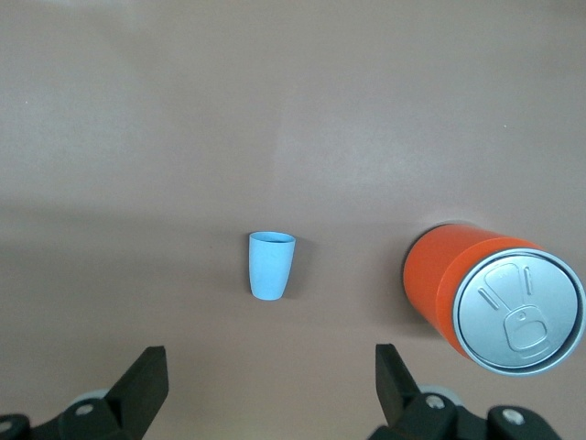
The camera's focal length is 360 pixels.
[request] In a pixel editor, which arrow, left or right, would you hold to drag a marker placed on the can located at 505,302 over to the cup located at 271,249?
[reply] left
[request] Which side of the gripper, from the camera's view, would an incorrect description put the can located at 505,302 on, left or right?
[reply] left
